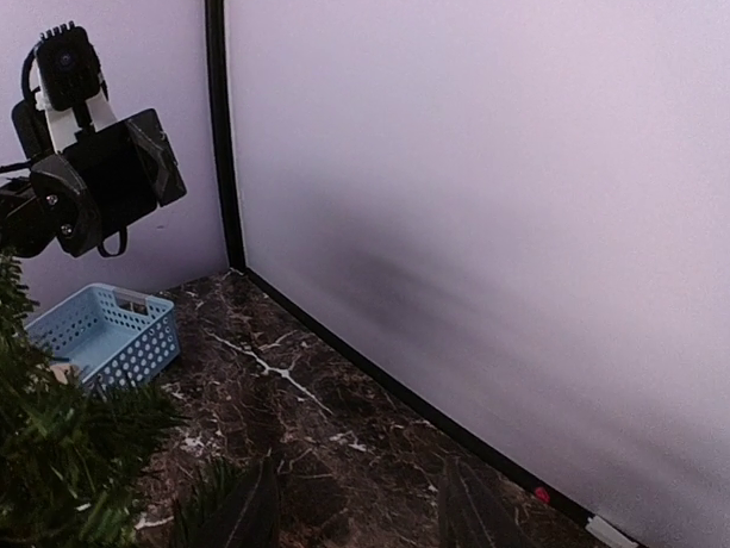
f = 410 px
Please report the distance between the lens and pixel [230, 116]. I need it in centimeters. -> Somewhere near 72.8cm.
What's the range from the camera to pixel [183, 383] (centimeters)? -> Somewhere near 51.1cm.
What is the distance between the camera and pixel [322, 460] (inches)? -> Around 16.1in.
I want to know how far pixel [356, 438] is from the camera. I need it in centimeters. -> Pixel [356, 438] sits about 43.8cm away.
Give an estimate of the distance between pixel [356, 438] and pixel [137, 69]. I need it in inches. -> Around 27.9in, point to point.
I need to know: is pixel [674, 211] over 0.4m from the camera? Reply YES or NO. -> NO
